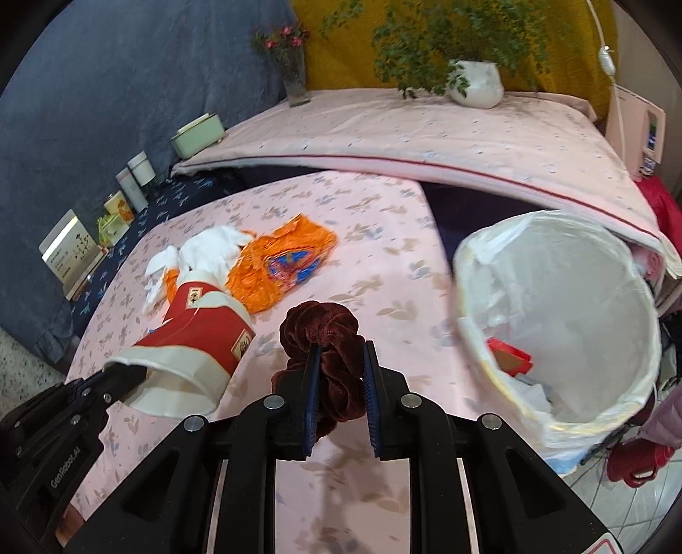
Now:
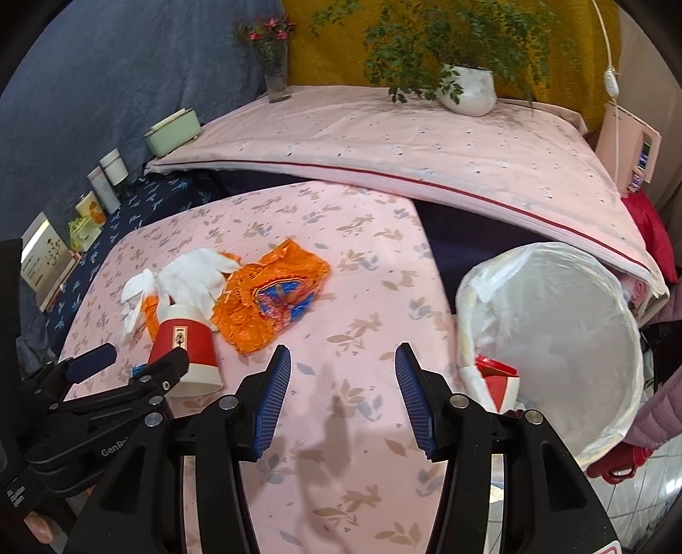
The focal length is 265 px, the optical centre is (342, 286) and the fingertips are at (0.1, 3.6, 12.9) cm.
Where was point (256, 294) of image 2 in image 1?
[266, 260]
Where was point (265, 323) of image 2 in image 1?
[273, 284]
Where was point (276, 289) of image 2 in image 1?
[286, 258]
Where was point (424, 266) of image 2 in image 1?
[426, 234]
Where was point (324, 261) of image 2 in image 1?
[331, 232]
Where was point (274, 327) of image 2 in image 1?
[280, 288]
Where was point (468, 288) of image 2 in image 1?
[466, 249]
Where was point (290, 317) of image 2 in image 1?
[296, 278]
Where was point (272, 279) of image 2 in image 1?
[283, 250]
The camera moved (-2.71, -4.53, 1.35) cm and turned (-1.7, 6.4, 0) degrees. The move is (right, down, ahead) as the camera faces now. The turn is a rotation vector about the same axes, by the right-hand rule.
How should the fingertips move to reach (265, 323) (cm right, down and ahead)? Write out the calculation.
Same point in image 1: (273, 284)
Lens distortion: small
Corrected for the turn = (273, 284) rotated by (1.7, -6.4, 0) degrees = (240, 276)
Shift in y = 276 - 323 = -47 px
Pixels from centre = 276 - 286 = -10 px
Depth = (focal length × move down - pixels from centre × move ahead) / shift = (265 × (-4.53) - (-10) × 1.35) / (-47) = (-1200.45 - (-13.5)) / (-47) = -1186.95 / (-47) = 25.3 cm
Right of the camera ≈ -7.6 cm
Down from the camera ≈ 3.7 cm
Offset = (right, down, depth) - fingertips = (-7.6, 3.7, 25.3) - (0.1, 3.6, 12.9) = (-7.7, 0.1, 12.4) cm
Between the fingers? no
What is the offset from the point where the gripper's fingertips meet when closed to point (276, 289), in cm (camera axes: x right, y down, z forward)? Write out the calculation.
Same point in image 1: (286, 258)
Lens distortion: small
Corrected for the turn = (286, 258) rotated by (1.7, -6.4, 0) degrees = (254, 249)
Shift in y = 249 - 289 = -40 px
Pixels from centre = 249 - 286 = -37 px
Depth = (focal length × move down - pixels from centre × move ahead) / shift = (265 × (-4.53) - (-37) × 1.35) / (-40) = (-1200.45 - (-49.95)) / (-40) = -1150.5 / (-40) = 28.8 cm
Right of the camera ≈ -7.4 cm
Down from the camera ≈ 0.3 cm
Offset = (right, down, depth) - fingertips = (-7.4, 0.3, 28.8) - (0.1, 3.6, 12.9) = (-7.5, -3.3, 15.9) cm
Between the fingers? no
